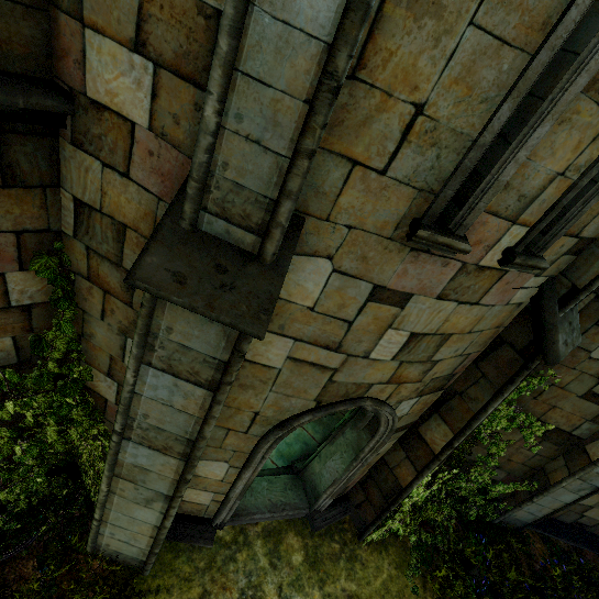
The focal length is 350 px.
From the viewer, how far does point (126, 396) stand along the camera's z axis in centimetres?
330

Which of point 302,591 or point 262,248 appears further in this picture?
point 302,591

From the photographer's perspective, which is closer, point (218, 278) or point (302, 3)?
point (302, 3)

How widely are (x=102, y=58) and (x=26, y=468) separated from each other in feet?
17.8

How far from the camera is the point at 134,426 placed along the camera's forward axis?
357cm

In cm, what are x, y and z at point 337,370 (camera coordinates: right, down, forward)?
(42, 77, 377)

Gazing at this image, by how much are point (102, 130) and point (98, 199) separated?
60 cm

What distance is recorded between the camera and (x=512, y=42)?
1921 mm

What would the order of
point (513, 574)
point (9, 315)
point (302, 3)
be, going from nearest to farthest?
point (302, 3)
point (9, 315)
point (513, 574)

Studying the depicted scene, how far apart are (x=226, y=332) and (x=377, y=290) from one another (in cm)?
134

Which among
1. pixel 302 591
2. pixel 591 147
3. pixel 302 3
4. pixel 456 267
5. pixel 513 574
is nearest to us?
pixel 302 3

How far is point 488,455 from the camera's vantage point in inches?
299

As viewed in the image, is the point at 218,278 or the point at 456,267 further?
the point at 456,267

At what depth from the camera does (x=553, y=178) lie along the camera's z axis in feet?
8.34

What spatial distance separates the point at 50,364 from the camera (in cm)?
412

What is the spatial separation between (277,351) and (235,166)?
6.36ft

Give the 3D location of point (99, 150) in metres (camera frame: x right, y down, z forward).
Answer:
(-1.60, -1.20, 2.84)

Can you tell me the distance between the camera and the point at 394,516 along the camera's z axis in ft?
23.3

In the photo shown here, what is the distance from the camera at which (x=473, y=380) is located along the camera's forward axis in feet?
15.7

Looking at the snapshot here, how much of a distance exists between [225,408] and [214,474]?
5.26 ft

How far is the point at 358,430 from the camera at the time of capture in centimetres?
546

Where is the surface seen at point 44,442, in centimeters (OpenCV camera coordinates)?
(-340, 191, 476)

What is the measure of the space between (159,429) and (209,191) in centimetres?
246
